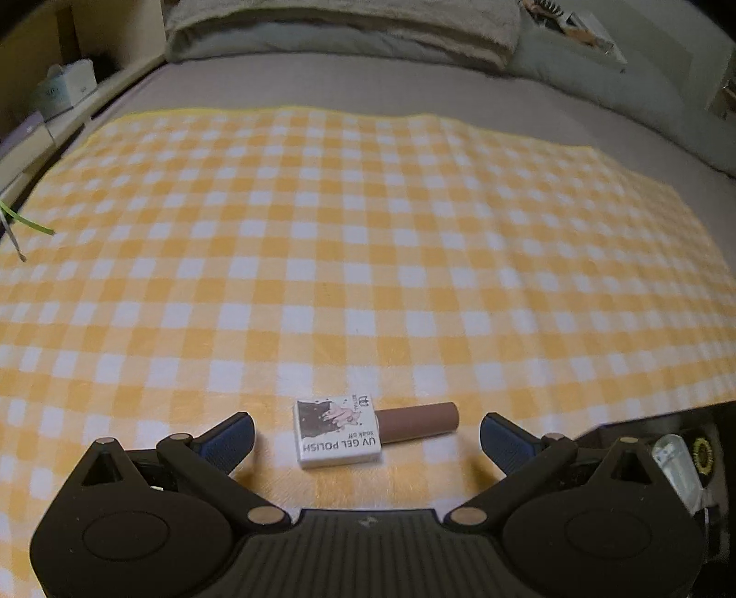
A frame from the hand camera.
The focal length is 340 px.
**Question:** Tell me if the spot at pixel (323, 367) is beyond 26 centimeters from the camera. True or false?
**Answer:** false

**Question:** Would the spot at pixel (386, 455) be farther from the viewpoint than the spot at pixel (129, 231)? True or false?
**Answer:** false

**Question:** Along the viewing direction, how far away is the spot at pixel (277, 364)? Answer in cm. Number only.
**Answer:** 18.7

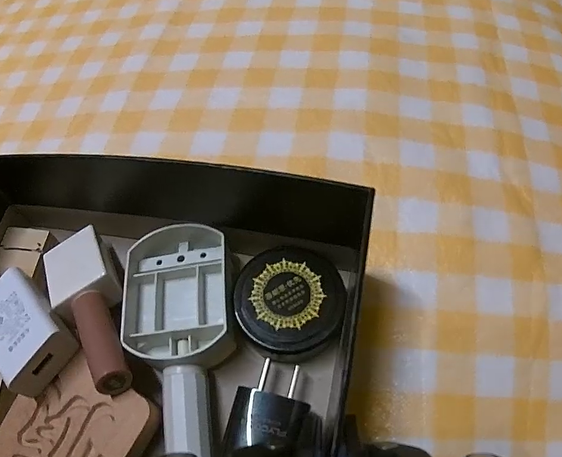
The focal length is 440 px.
**Question:** Tell me if the spot at pixel (282, 389) is beyond 30 centimeters from the camera. True or false?
**Answer:** false

**Question:** Would the spot at pixel (23, 240) be farther from the viewpoint than the spot at pixel (224, 106)? True or false?
**Answer:** false

**Question:** Along the viewing direction, how far away is the spot at pixel (491, 444)? Answer in cm. Number only.
**Answer:** 16.1

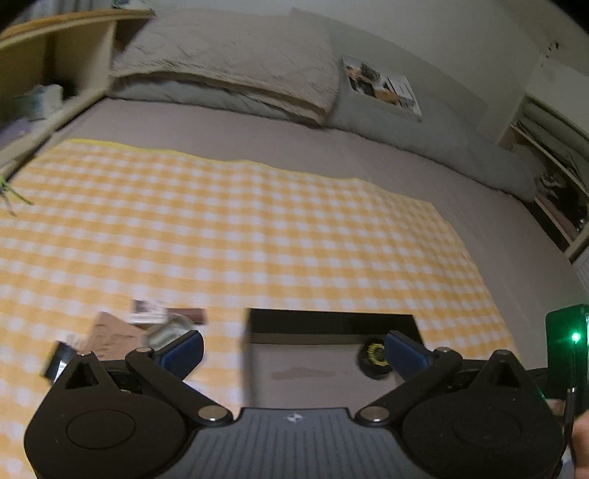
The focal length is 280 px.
**Question:** Tell me if the spot at pixel (205, 247) is beyond 67 centimeters from the camera. True or false?
**Answer:** false

**Question:** Would the spot at pixel (334, 307) be farther from the viewpoint than the spot at pixel (211, 153)? True or false?
**Answer:** false

**Question:** Along the viewing direction, how far away is the spot at pixel (499, 167)? Answer in cm. Number only.
**Answer:** 98.5

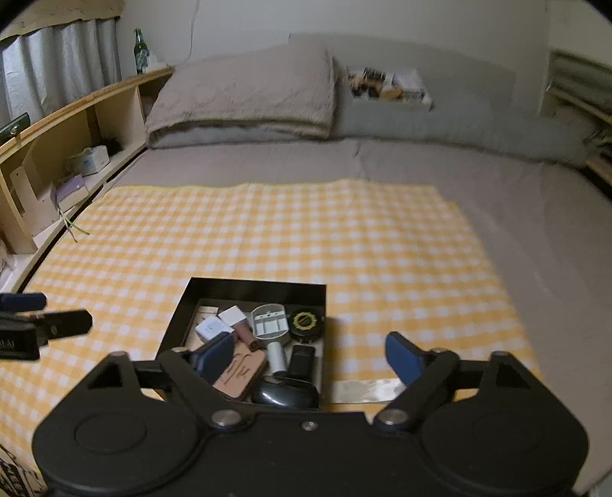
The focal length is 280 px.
**Question:** Tell me if the spot at pixel (495, 262) is beyond 100 centimeters from the camera. True or false?
**Answer:** false

**Question:** Would the spot at pixel (235, 163) be farther from the viewpoint than the spot at pixel (401, 201)? True or false?
**Answer:** true

**Question:** Along the viewing direction, how far away is the spot at pixel (94, 125)? Answer in cm. Number only.
**Answer:** 84.1

